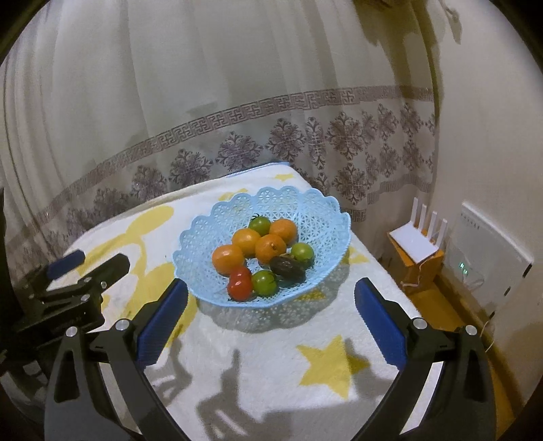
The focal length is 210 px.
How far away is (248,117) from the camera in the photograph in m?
0.546

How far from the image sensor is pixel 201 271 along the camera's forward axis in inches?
9.58

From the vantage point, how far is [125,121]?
1.485 ft

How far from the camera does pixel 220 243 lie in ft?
0.990

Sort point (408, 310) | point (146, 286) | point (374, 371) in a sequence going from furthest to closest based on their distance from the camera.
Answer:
point (146, 286), point (408, 310), point (374, 371)

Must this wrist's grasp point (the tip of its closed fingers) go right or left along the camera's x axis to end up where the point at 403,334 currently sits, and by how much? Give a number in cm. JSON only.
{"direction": "right", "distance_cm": 5.1}

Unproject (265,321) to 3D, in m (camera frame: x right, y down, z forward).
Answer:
(-0.005, 0.102, 0.198)

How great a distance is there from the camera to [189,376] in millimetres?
159

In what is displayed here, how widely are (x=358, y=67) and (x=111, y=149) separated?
81.7cm

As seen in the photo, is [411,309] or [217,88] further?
[217,88]

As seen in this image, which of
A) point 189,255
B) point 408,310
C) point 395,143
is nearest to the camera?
point 408,310

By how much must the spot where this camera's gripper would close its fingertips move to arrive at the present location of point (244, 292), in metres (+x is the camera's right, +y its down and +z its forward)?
(-0.027, 0.035, 0.075)

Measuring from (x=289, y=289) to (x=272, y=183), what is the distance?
0.274m

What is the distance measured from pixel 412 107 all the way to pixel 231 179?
75.3 centimetres

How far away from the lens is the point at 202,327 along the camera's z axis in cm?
21.0

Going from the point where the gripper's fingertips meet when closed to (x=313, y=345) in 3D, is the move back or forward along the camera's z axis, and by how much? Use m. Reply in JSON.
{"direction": "forward", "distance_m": 0.037}

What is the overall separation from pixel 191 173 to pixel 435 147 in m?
0.937

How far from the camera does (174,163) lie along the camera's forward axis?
567 mm

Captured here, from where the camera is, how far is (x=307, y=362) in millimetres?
153

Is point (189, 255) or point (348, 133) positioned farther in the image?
point (348, 133)

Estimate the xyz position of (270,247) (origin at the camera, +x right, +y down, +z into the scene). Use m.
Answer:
(0.001, 0.029, 0.244)

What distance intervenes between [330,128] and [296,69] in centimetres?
20.6

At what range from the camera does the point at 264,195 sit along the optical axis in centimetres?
33.3

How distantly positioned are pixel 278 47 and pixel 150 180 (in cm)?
56.3

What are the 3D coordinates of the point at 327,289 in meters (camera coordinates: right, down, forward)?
(0.064, 0.074, 0.215)

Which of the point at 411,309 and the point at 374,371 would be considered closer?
the point at 374,371

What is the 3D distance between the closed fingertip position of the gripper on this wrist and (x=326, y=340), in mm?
98
